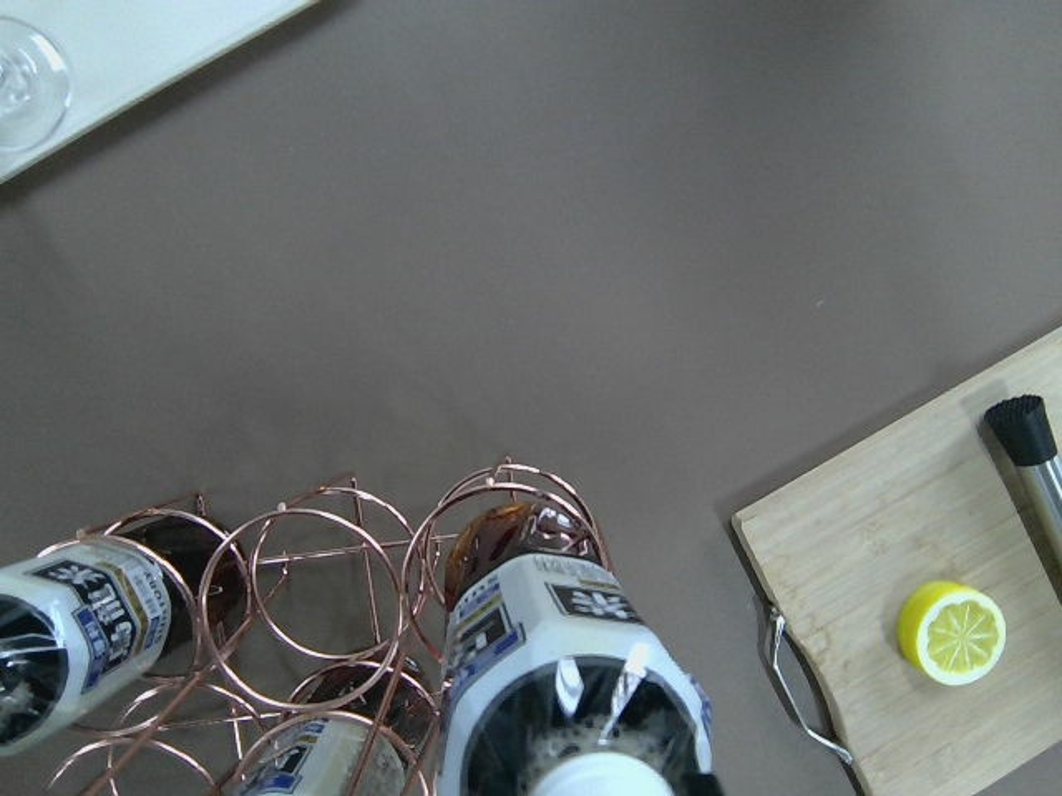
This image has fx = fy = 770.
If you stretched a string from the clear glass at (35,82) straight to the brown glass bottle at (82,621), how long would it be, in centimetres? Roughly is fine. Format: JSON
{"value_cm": 30}
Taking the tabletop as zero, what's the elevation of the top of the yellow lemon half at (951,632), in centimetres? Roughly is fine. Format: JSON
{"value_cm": 4}
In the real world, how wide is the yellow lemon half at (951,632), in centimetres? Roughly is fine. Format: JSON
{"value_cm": 6}
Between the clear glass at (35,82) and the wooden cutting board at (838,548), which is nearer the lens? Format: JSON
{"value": "clear glass"}
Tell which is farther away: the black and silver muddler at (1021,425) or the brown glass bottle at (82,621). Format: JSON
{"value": "black and silver muddler"}
